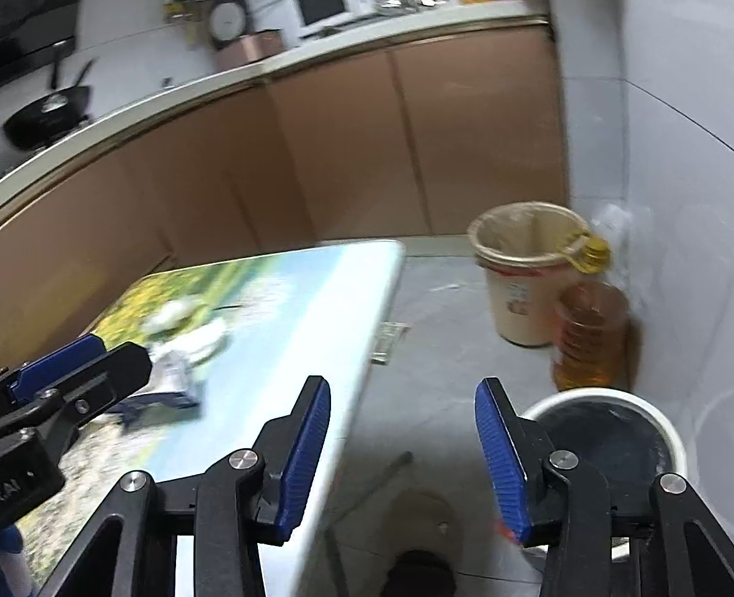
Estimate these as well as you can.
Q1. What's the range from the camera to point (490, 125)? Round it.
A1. 37 in.

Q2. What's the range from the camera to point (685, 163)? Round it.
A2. 14 in.

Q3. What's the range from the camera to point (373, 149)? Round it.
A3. 45 in.

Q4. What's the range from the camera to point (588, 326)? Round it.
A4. 24 in.

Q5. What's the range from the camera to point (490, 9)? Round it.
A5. 29 in.

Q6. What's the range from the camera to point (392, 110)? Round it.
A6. 41 in.

